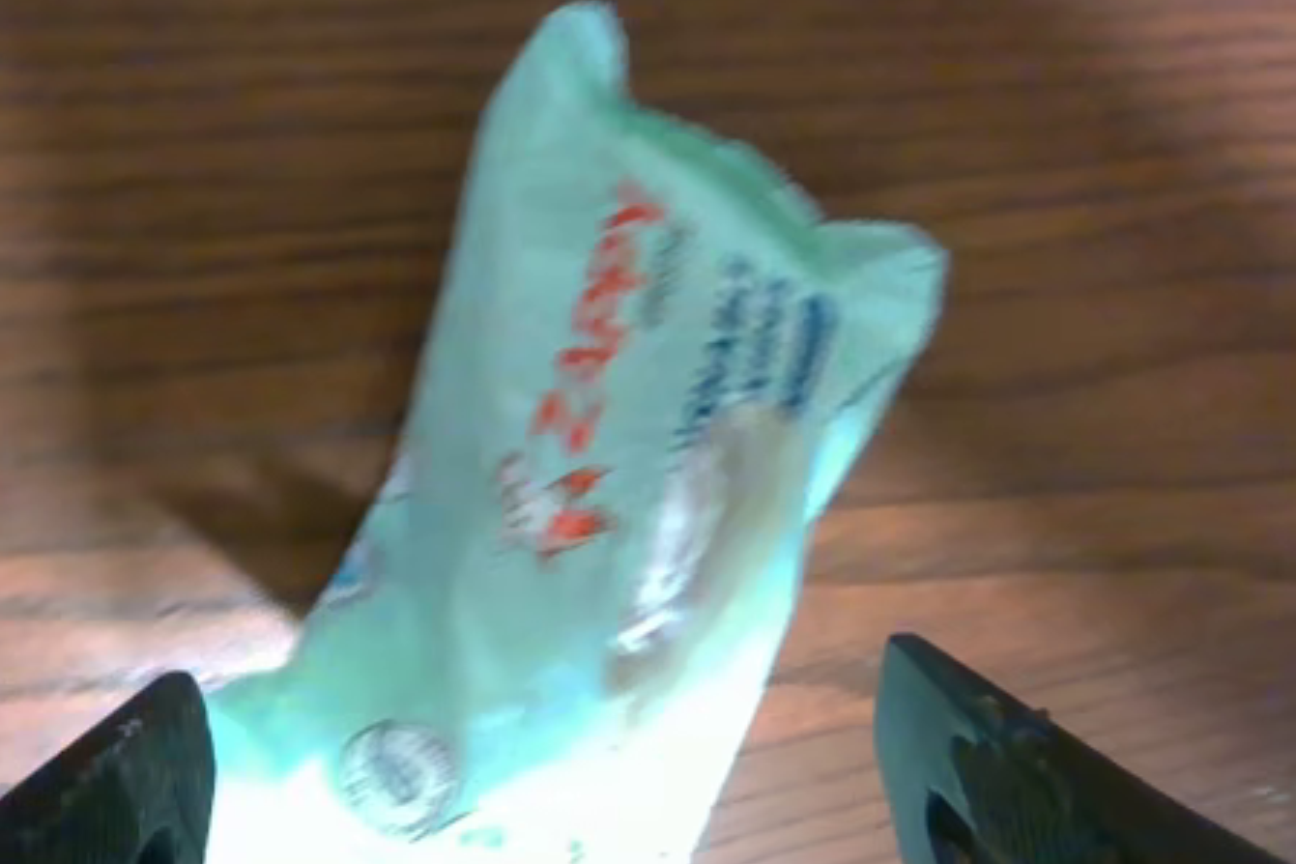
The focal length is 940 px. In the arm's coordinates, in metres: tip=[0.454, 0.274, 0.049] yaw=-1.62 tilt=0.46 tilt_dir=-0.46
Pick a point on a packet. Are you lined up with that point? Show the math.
Packet: at (476, 752)
Going straight down, the gripper lands at: (491, 696)
Error right in the picture ≈ -0.002 m
Error up in the picture ≈ -0.007 m
Picture right, in the arm's axes = (cos(yaw), sin(yaw)) = (cos(-1.62), sin(-1.62)) = (-0.049, -0.999)
Picture up, in the arm's axes = (-sin(yaw), cos(yaw)) = (0.999, -0.049)
Move = error right × picture right + error up × picture up = -0.002 × (-0.049, -0.999) + (-0.007) × (0.999, -0.049) = (-0.007, 0.002) m
Target = tip + move = (0.454, 0.274) + (-0.007, 0.002) = (0.447, 0.276) m
Length of the move = √((-0.007)² + 0.002²) = 0.007 m
Lined up (within 0.02 m)? 0.007 < 0.02, so yes
